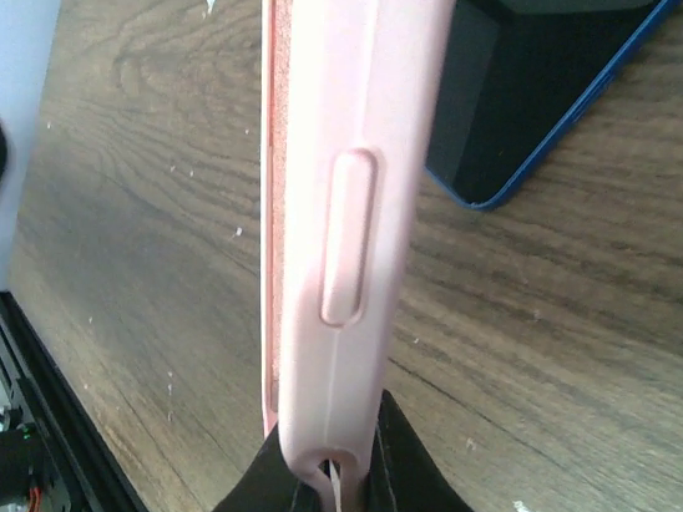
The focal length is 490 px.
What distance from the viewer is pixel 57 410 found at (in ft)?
1.426

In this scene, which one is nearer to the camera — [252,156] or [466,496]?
[466,496]

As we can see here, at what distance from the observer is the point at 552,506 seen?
0.151 metres

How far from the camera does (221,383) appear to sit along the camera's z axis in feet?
0.894

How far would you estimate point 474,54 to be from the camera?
174 mm

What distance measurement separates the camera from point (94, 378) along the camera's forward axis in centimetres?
39.1

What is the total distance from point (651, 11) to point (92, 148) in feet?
1.421

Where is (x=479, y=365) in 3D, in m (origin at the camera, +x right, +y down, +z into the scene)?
(0.048, 0.038, 0.171)

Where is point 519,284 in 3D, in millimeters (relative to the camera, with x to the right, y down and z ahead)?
(59, 9, 163)

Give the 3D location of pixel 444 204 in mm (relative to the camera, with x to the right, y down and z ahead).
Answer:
(39, -19, 185)

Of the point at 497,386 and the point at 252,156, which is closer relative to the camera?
the point at 497,386

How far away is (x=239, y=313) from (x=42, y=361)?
0.341 m

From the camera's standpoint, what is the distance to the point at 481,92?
0.559 ft

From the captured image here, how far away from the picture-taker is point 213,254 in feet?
0.944

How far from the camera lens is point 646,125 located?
14.2 centimetres

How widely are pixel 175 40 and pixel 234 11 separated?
0.244 feet

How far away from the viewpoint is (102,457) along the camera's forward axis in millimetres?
378

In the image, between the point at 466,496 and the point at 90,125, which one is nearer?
the point at 466,496

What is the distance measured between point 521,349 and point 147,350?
10.26 inches

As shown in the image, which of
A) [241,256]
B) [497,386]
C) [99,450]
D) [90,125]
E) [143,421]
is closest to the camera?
[497,386]

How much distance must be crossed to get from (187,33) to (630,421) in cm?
33.8

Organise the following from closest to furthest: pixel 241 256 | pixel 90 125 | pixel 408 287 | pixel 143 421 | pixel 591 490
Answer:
pixel 591 490
pixel 408 287
pixel 241 256
pixel 143 421
pixel 90 125

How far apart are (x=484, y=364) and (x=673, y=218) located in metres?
0.073
